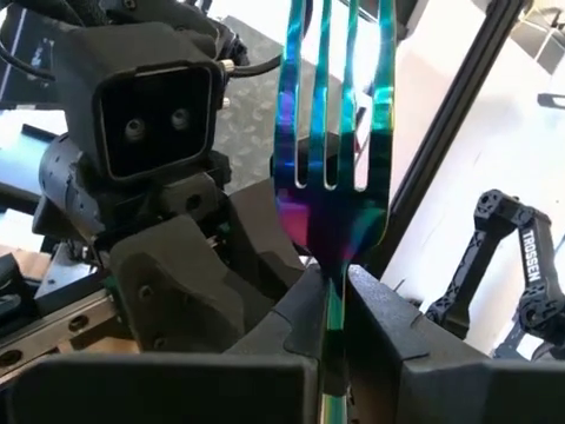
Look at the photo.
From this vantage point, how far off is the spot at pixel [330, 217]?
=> 90 mm.
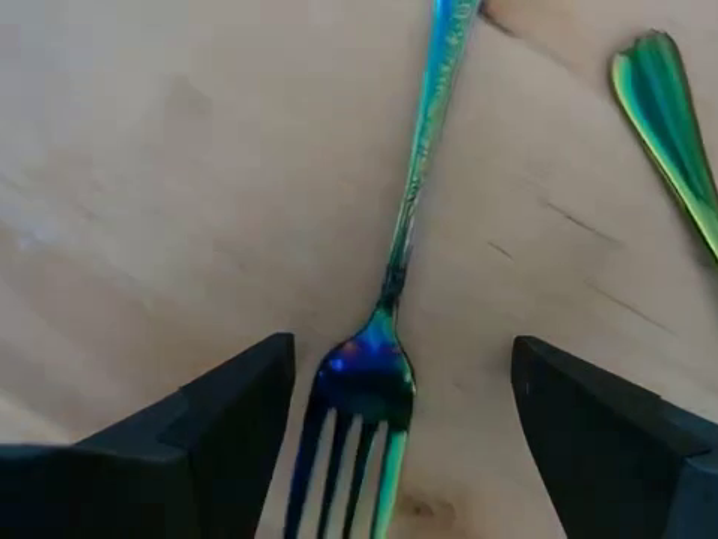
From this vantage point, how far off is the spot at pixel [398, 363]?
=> 115 mm.
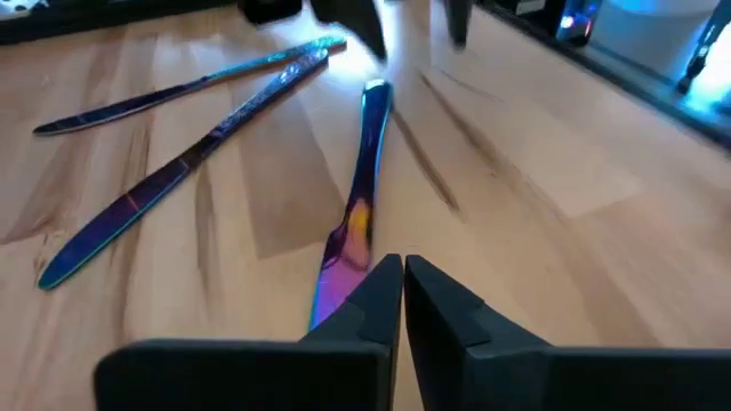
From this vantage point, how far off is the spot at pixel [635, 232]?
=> 156 mm.
